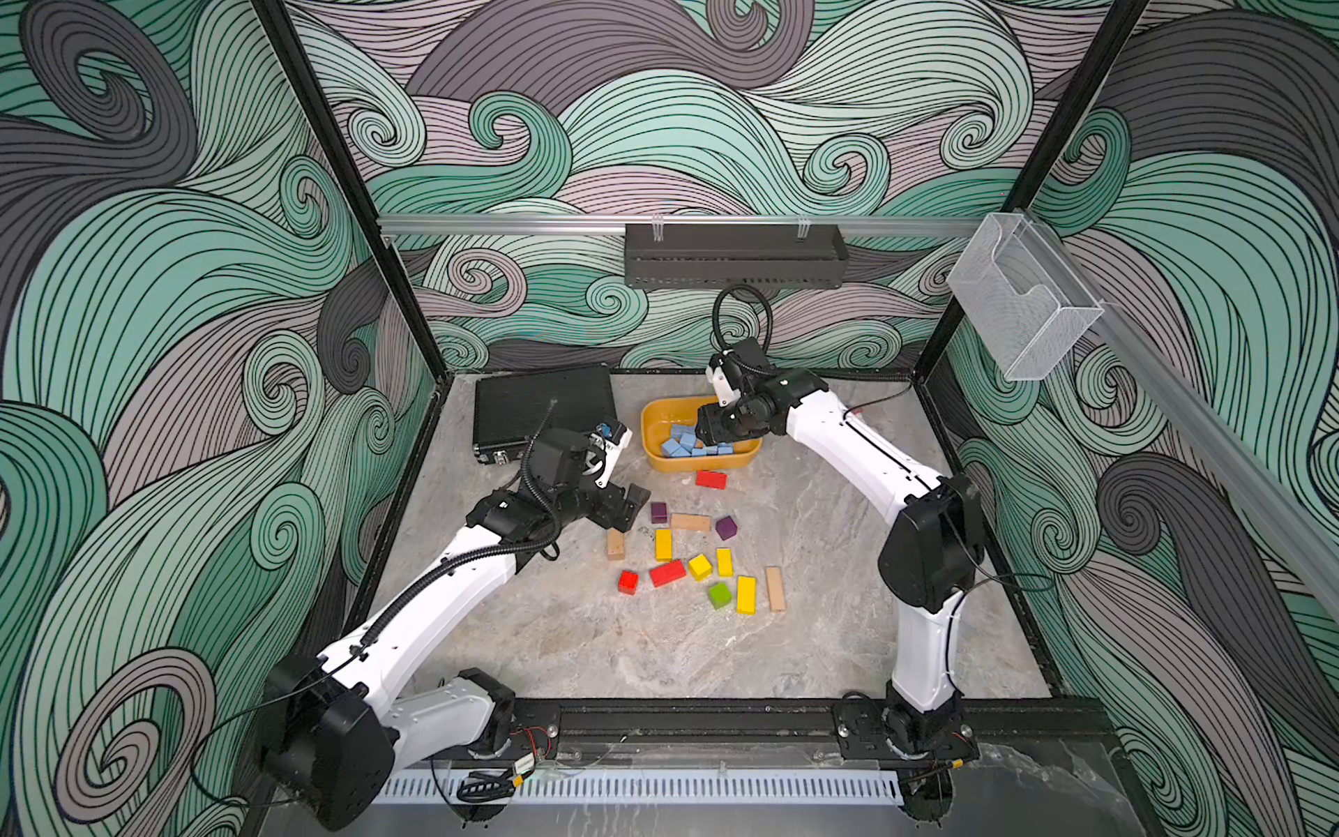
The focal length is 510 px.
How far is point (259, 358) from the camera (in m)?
0.718
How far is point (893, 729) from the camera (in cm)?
67.2
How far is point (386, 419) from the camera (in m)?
1.047
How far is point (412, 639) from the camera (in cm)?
44.1
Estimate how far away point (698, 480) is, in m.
1.032
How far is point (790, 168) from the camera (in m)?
0.910
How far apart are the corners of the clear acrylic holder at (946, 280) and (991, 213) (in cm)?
14.4
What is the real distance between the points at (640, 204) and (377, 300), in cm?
55.8
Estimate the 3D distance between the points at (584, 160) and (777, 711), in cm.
96.5
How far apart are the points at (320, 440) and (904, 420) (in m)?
1.165
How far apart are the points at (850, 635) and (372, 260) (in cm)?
112.3
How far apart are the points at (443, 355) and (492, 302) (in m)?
0.220
